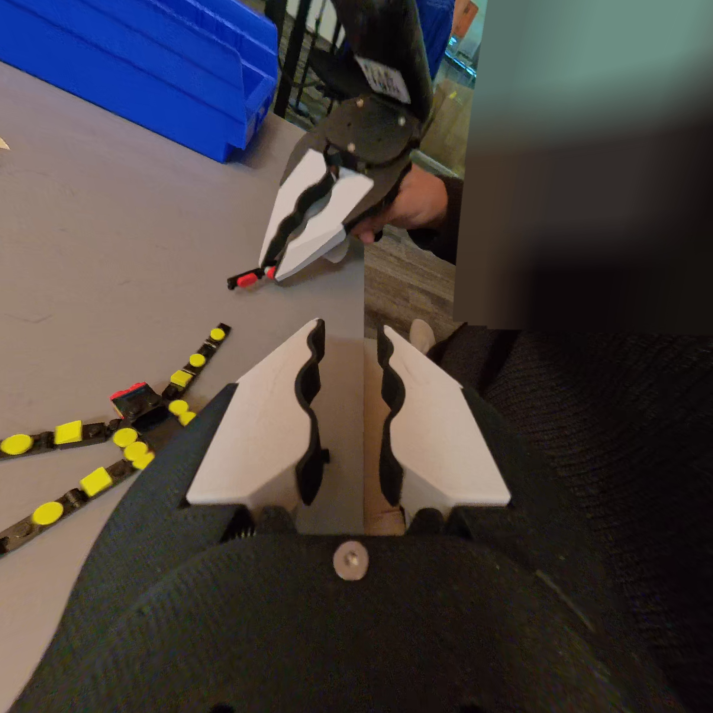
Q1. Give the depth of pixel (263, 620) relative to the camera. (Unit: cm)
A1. 4.4cm

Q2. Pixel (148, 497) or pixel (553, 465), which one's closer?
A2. Pixel (148, 497)

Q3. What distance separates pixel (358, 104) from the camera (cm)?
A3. 23.7cm

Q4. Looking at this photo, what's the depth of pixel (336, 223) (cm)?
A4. 22.2cm

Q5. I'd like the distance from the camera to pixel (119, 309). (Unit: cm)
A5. 18.6cm

